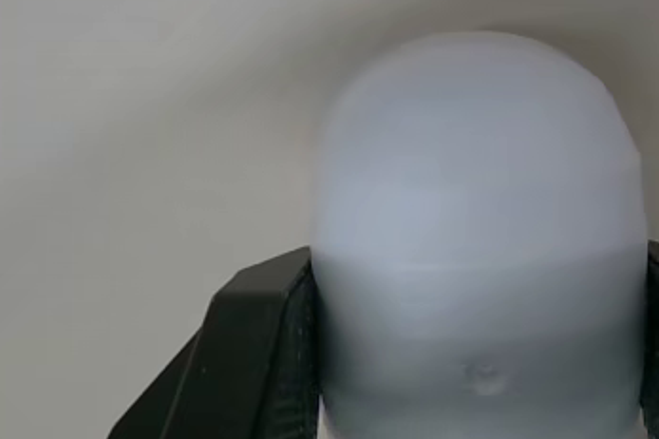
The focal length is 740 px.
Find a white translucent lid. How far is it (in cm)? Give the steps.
Position in the image: (481, 255)
Opposite edges: (318, 285), (642, 285)
Size in the image = 642 - 318 = 324 px
True size ≈ 3.7 cm
Distance = focal length · true size / size in the image = 740 · 3.7 / 324 = 8.5 cm
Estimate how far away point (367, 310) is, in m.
0.08
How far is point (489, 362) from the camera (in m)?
0.08
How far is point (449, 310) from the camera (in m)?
0.08
